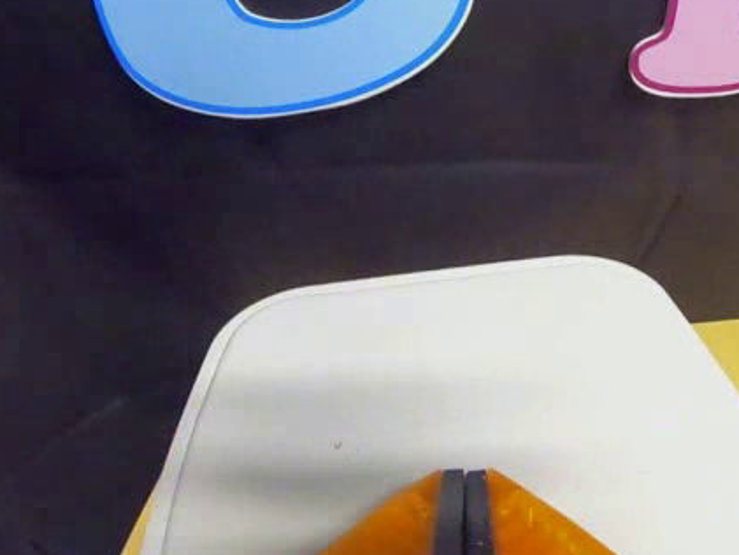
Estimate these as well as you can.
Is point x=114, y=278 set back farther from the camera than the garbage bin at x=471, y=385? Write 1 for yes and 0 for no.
1
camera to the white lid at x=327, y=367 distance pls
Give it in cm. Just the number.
24.3
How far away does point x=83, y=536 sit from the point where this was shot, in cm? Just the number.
60.8
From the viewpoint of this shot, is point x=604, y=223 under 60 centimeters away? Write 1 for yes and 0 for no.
1
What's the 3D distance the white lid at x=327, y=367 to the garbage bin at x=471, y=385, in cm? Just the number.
6.4
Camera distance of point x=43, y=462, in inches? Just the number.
24.5
